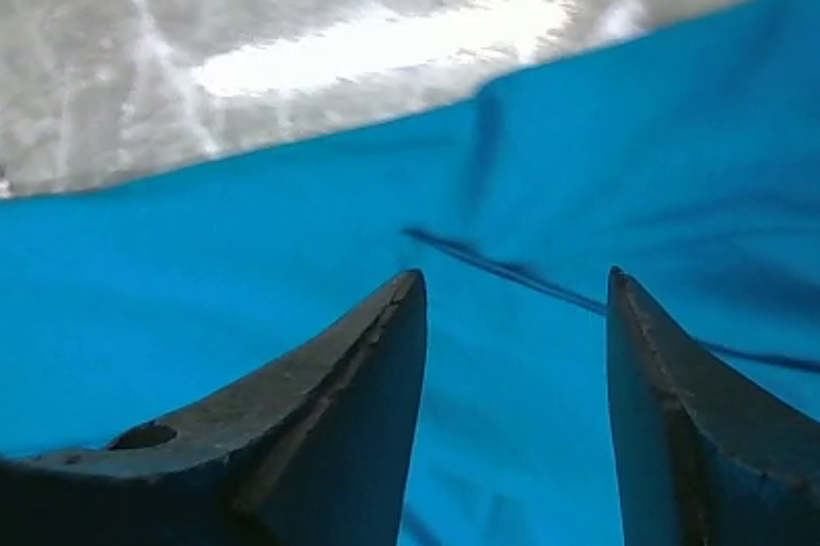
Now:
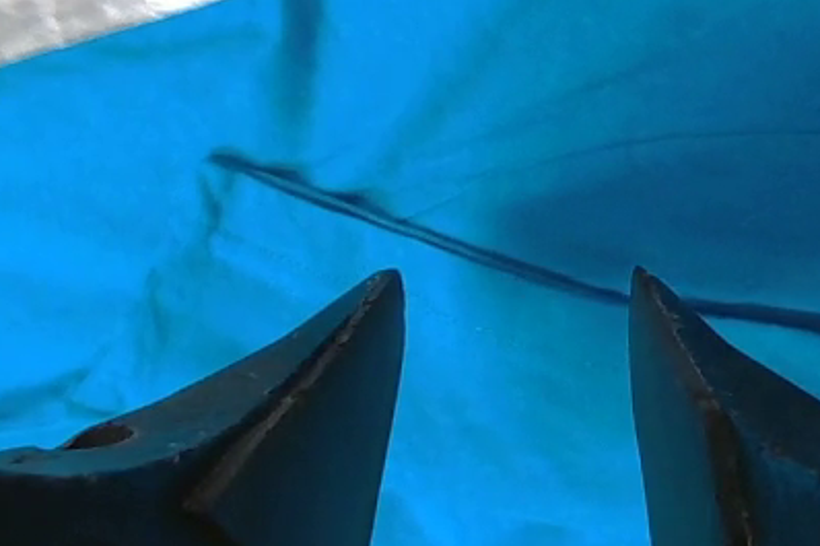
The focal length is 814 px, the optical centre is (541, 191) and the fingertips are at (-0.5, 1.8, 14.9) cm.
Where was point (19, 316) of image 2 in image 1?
[222, 351]
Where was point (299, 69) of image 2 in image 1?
[482, 167]
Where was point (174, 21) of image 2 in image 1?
[383, 127]
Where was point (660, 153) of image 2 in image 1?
[762, 242]
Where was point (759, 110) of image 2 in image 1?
out of view
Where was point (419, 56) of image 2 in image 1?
[576, 163]
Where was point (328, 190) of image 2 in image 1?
[497, 261]
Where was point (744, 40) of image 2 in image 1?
out of view
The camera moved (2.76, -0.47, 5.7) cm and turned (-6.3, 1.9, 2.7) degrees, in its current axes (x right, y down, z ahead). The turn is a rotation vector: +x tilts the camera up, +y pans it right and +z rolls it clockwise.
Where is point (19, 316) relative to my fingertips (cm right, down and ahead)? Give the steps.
Match in image 1: (222, 351)
Lens distortion: small
Without the rotation = (222, 351) rotated by (6.3, -1.9, -2.7) degrees = (202, 277)
Disparity in x = 202 − 19 = 183 px
Pixels from centre = 202 − 541 = -339 px
Depth = (focal length × move right − pixels from centre × move ahead) / disparity = (814 × 2.76 − (-339) × 5.7) / 183 = (2246.64 − (-1932.3)) / 183 = 4178.94 / 183 = 22.8 cm
Right of the camera ≈ -14.8 cm
Down from the camera ≈ 3.5 cm
Offset = (right, down, depth) − fingertips = (-14.8, 3.5, 22.8) − (-0.5, 1.8, 14.9) = (-14.3, 1.7, 7.9) cm
Would closing now pinch that exact spot? no
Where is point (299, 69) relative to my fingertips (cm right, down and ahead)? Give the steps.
Match in image 1: (482, 167)
Lens distortion: small
Without the rotation = (482, 167) rotated by (6.3, -1.9, -2.7) degrees = (451, 80)
Disparity in x = 451 − 299 = 152 px
Pixels from centre = 451 − 541 = -90 px
Depth = (focal length × move right − pixels from centre × move ahead) / disparity = (814 × 2.76 − (-90) × 5.7) / 152 = (2246.64 − (-513)) / 152 = 2759.64 / 152 = 18.2 cm
Right of the camera = (x − centre x) × depth / focal length = (299 − 541) × 18.2 / 814 = -5.4 cm
Down from the camera = (y − centre y) × depth / focal length = (69 − 191) × 18.2 / 814 = -2.7 cm
Offset = (right, down, depth) − fingertips = (-5.4, -2.7, 18.2) − (-0.5, 1.8, 14.9) = (-4.9, -4.5, 3.3) cm
Would closing now pinch that exact spot? no
